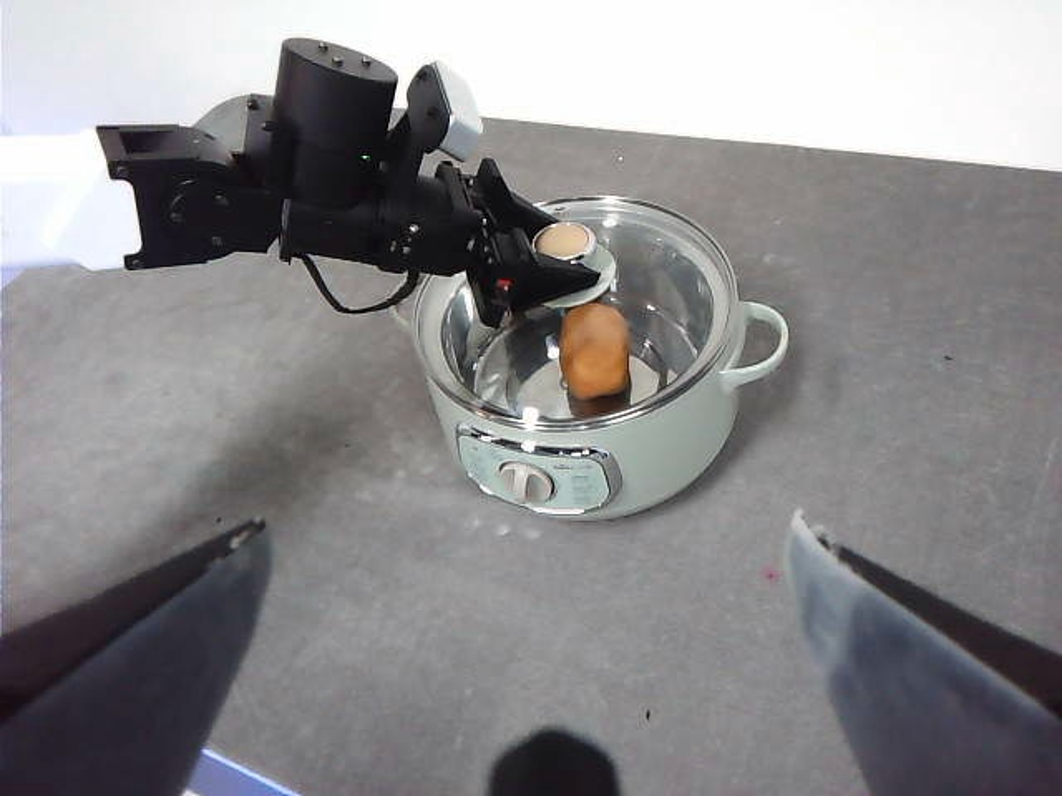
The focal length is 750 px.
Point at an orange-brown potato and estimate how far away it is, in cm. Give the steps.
Position in the image: (594, 354)
Opposite edges: (560, 351), (629, 351)
Apparent size = 629 - 560 = 69 px
Actual size ≈ 5.4 cm
Depth = focal length · actual size / apparent size = 750 · 5.4 / 69 = 58.7 cm
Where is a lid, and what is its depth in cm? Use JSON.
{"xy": [672, 276], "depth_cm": 58.8}
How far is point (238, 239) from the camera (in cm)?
41.2
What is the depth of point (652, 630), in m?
0.524
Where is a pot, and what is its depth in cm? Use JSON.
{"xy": [666, 450], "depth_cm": 51.3}
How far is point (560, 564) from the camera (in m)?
0.566
